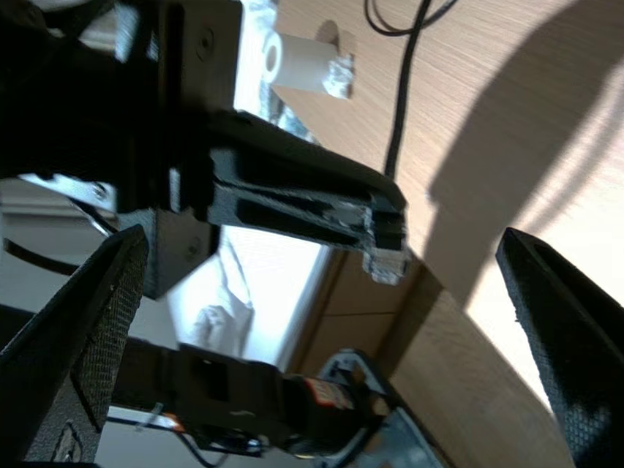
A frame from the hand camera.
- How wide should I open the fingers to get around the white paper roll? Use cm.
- 8.8 centimeters.
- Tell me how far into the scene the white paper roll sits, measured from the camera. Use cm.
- 61.5 centimeters.
